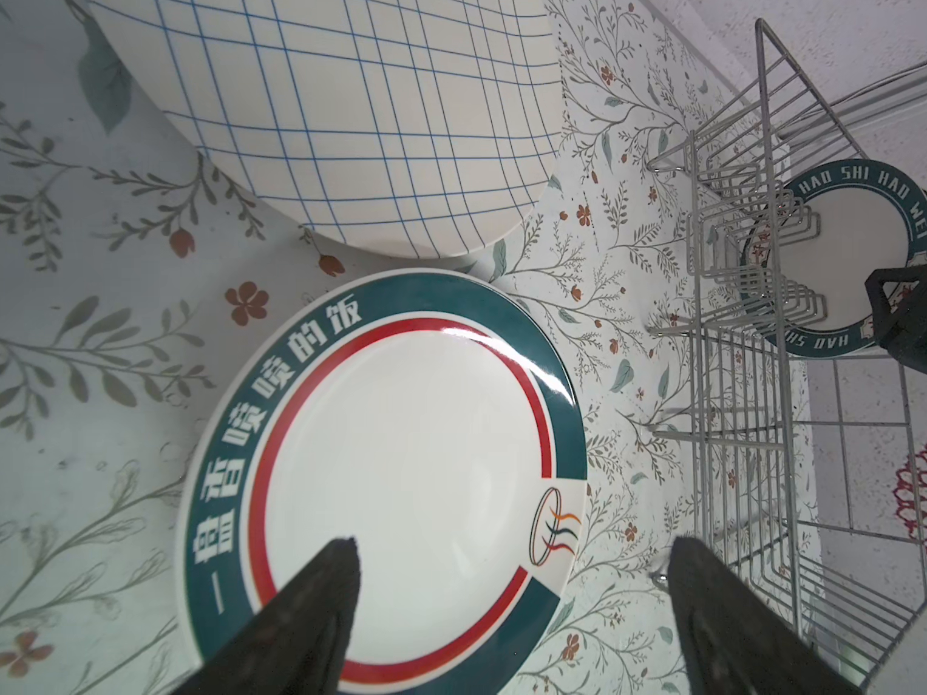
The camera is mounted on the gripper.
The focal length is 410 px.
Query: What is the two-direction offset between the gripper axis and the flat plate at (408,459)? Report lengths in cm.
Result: 5.8 centimetres to the left, 6.2 centimetres down
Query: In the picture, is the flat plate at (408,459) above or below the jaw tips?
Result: Above
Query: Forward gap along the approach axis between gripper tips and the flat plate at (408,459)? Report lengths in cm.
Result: 9.6 centimetres
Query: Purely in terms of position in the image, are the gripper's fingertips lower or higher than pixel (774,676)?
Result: Higher
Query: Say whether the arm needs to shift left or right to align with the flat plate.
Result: Left
